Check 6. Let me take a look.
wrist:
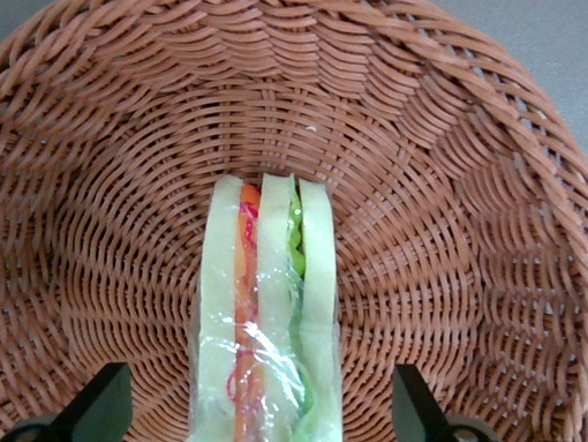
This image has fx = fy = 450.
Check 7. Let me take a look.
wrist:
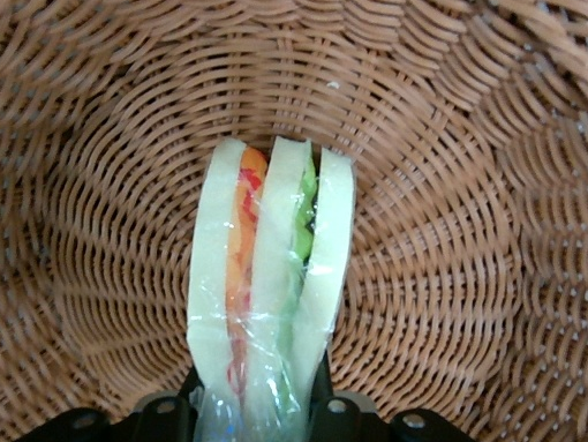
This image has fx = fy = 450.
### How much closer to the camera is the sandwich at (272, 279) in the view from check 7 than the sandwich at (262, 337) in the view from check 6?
21 millimetres

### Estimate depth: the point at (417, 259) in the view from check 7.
182 millimetres

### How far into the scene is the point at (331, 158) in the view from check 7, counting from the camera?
157 millimetres

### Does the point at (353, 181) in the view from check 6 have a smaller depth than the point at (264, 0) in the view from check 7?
no

